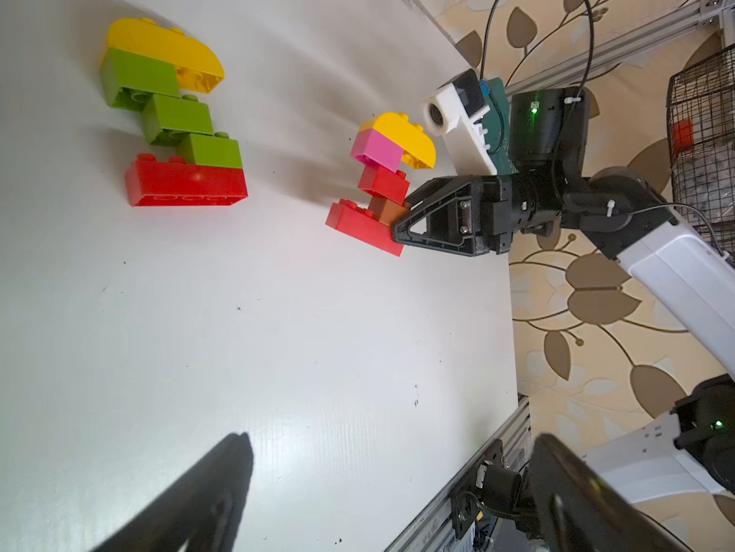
How far does the pink brick at (375, 150) sit from the gripper fingertips, in centimetres? -> 22.0 centimeters
